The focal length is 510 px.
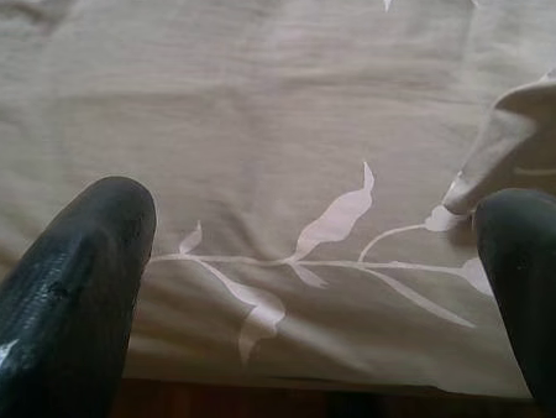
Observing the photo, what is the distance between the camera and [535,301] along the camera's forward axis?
8.0 cm

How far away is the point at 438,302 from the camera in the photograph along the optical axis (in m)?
0.277

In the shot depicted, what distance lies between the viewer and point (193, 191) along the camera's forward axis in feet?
0.973

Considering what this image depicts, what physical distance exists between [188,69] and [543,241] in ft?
0.908

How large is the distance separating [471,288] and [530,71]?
144 millimetres

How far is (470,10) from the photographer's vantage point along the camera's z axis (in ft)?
1.046

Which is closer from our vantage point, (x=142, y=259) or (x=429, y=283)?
(x=142, y=259)

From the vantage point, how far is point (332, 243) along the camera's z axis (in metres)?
0.285

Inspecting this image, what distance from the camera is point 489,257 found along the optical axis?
0.097m

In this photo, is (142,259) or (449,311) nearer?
(142,259)

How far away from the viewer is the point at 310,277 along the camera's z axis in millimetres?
283

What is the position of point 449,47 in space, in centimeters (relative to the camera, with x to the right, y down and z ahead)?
(11.0, -10.4, 31.3)

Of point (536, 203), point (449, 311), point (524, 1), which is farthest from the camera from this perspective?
point (524, 1)

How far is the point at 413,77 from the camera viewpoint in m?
0.308

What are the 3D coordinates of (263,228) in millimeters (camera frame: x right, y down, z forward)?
(-8, 11, 290)

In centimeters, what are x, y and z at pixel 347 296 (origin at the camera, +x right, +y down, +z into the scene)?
(3.9, 4.9, 28.1)

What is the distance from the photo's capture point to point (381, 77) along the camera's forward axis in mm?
309

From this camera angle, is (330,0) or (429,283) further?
(330,0)

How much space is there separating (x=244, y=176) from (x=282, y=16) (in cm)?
11.4

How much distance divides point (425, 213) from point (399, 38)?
0.118 m

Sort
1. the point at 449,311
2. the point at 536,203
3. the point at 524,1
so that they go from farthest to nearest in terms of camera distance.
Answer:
the point at 524,1
the point at 449,311
the point at 536,203

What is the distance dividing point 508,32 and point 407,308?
0.190 m

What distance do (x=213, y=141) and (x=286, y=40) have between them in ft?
0.277
